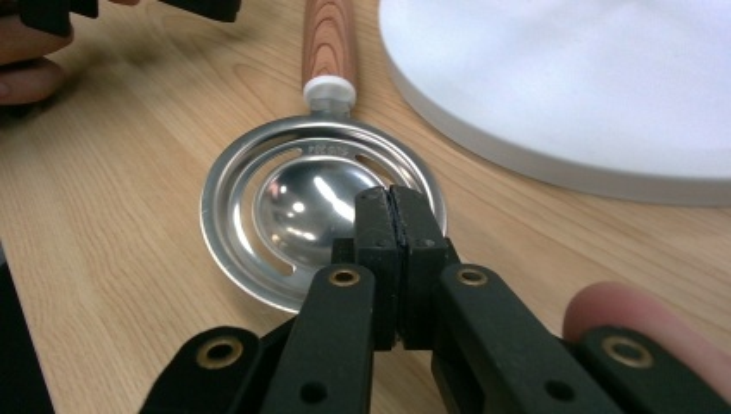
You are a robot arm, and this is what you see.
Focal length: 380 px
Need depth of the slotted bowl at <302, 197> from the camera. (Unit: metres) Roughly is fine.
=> around 0.11 metres
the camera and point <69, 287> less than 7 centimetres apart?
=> no
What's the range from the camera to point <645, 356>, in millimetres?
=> around 54 millimetres
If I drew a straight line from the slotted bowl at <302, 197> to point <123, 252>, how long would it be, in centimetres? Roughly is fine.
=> around 8 centimetres
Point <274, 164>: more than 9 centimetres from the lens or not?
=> yes
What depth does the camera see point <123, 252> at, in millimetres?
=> around 139 millimetres
